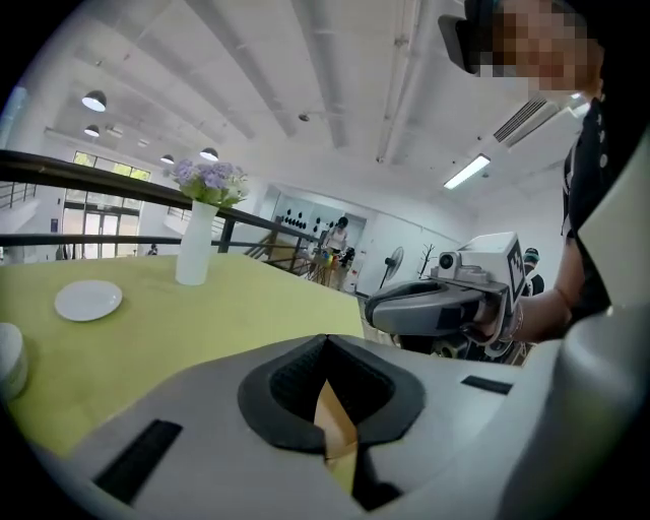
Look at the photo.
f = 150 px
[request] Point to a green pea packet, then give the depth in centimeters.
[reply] Can't see any green pea packet
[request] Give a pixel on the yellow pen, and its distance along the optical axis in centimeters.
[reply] Not in this picture
[request] Let me know the depth of the vase. Give it in centimeters.
[reply] 34.2 cm
[request] Give me the range from the camera to the surface at column 272, row 124. Give it in centimeters.
[reply] 313.3 cm
